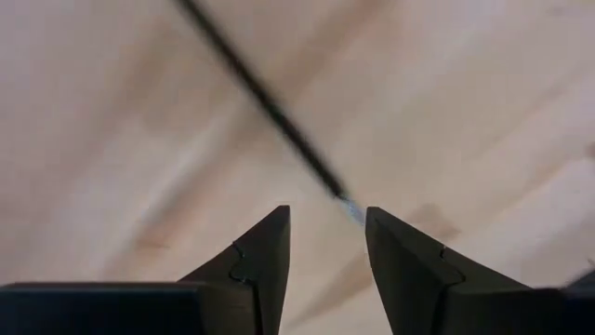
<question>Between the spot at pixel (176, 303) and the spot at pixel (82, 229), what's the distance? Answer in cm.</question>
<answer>approx 12.7 cm</answer>
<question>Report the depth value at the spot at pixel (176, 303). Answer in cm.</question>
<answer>Approximately 3.5 cm.</answer>
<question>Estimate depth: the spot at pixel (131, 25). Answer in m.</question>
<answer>Maybe 0.096 m.</answer>
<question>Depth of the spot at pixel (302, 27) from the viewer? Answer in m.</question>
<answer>About 0.103 m from the camera.</answer>
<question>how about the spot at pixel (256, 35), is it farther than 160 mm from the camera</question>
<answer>No.</answer>
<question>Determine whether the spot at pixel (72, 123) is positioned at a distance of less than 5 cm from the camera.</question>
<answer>No.</answer>
